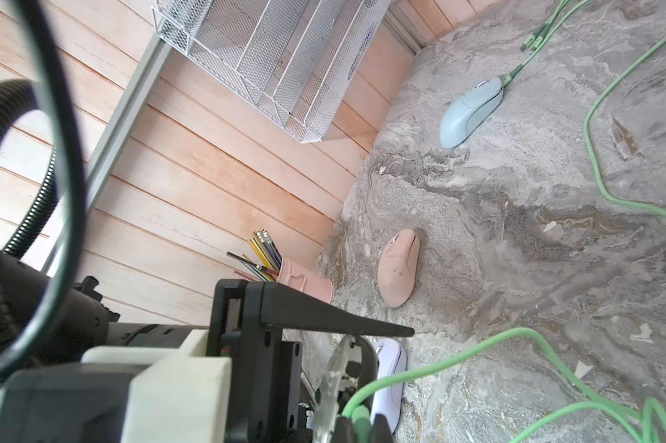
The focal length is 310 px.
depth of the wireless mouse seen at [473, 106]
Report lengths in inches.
approx. 17.1 in

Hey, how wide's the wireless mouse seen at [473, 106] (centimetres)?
approx. 4.8 cm

